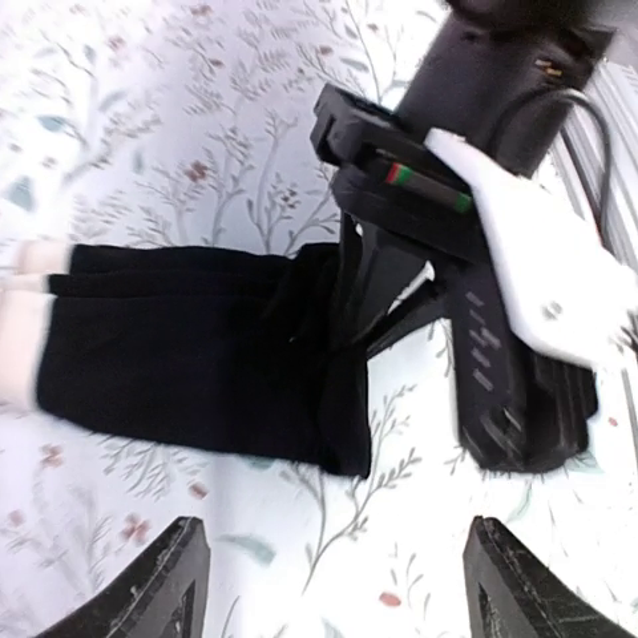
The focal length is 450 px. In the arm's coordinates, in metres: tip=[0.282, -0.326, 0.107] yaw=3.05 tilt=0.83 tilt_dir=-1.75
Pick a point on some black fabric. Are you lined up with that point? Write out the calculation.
Black fabric: at (229, 368)
Where the gripper would land if it went straight down: (317, 514)
Error right in the picture ≈ -0.041 m
Error up in the picture ≈ 0.064 m
Picture right, in the arm's axes = (cos(yaw), sin(yaw)) = (cos(3.05), sin(3.05)) = (-0.996, 0.091)
Picture up, in the arm's axes = (-sin(yaw), cos(yaw)) = (-0.091, -0.996)
Move = error right × picture right + error up × picture up = -0.041 × (-0.996, 0.091) + 0.064 × (-0.091, -0.996) = (0.035, -0.067) m
New position = tip + move = (0.282, -0.326) + (0.035, -0.067) = (0.317, -0.393) m
Distance to move = √(0.035² + (-0.067)²) = 0.076 m
Lined up (within 0.02 m)? 0.076 ≥ 0.02, so no
